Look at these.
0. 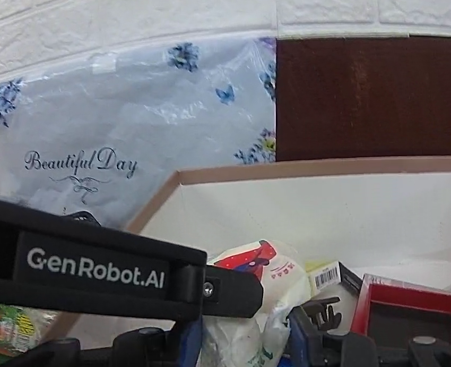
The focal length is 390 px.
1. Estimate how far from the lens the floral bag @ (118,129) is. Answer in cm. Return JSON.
{"value_cm": 42.4}
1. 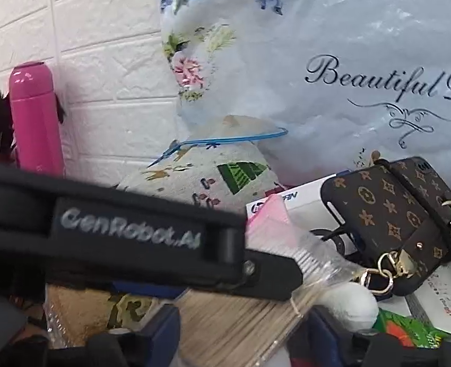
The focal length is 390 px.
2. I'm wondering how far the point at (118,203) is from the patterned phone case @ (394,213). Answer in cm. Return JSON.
{"value_cm": 15.9}
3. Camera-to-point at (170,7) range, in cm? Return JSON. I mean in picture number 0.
{"value_cm": 39.6}
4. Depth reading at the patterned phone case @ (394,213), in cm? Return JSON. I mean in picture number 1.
{"value_cm": 19.8}
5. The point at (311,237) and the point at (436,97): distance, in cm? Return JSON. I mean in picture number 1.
{"value_cm": 18.5}
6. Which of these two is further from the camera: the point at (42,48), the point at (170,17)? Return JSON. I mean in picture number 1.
{"value": "point at (42,48)"}
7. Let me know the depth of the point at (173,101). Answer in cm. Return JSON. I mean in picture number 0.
{"value_cm": 39.5}
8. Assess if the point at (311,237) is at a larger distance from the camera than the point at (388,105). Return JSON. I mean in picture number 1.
{"value": false}
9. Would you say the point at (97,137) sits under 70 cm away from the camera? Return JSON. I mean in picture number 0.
{"value": true}
